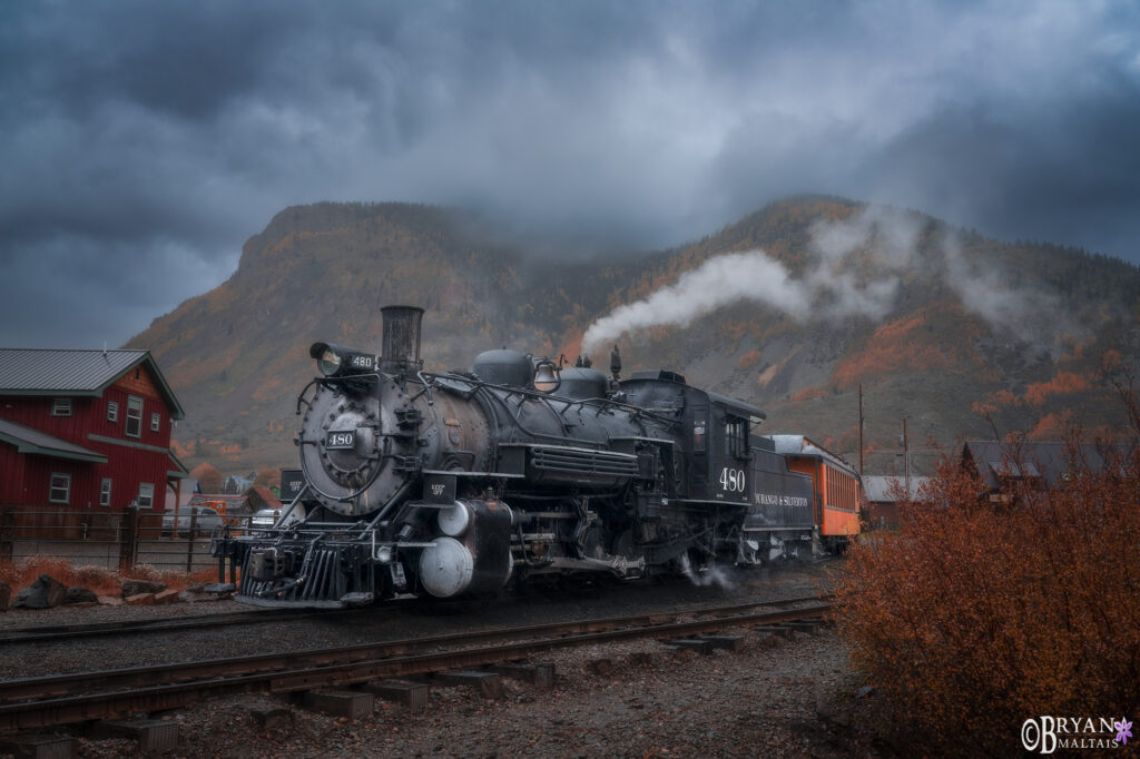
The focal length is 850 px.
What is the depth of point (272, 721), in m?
5.980
